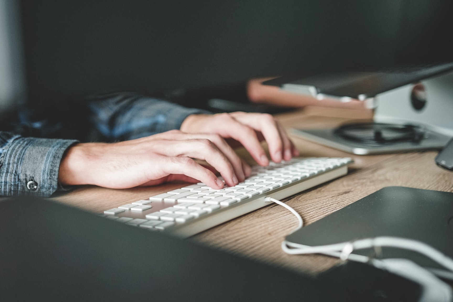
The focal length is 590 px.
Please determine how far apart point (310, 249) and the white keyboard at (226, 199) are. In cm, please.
Approximately 10.5 cm

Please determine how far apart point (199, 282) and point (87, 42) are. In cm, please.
Approximately 17.4 cm

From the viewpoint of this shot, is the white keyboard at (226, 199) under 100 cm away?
Yes

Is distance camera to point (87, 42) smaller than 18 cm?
No

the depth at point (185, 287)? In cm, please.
Approximately 32.0 cm

